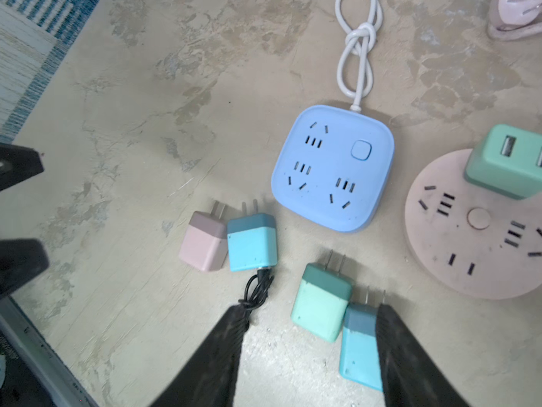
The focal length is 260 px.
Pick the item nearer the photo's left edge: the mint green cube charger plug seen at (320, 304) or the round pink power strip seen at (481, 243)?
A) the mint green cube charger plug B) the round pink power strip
A
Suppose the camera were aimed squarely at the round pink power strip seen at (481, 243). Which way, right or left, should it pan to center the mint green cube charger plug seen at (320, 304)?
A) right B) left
B
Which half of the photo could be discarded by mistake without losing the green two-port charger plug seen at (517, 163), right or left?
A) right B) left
B
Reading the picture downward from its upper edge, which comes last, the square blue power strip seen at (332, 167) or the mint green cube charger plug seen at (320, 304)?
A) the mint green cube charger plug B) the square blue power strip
A
